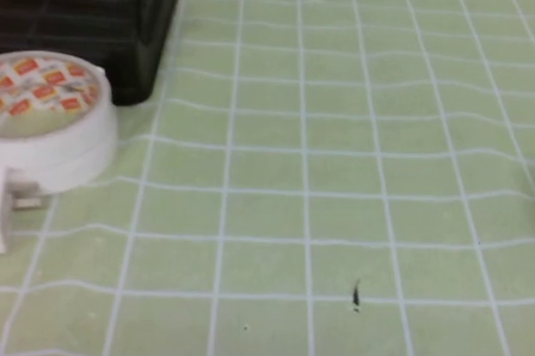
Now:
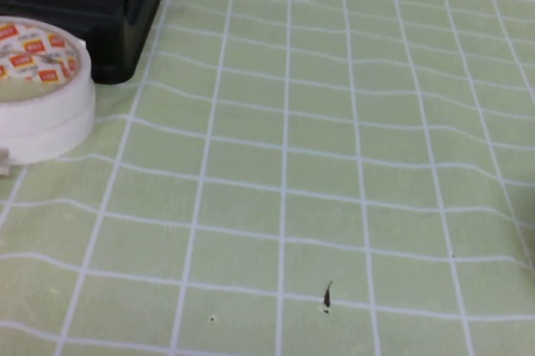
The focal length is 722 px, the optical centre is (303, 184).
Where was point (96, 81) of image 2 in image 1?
[116, 105]
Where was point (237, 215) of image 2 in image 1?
[262, 223]
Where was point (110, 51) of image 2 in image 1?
[127, 75]
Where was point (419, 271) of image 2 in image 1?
[446, 262]
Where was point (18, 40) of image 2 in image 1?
[39, 72]
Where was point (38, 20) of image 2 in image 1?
[56, 52]
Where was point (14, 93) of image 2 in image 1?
[39, 126]
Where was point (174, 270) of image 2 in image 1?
[206, 283]
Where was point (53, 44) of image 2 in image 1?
[72, 74]
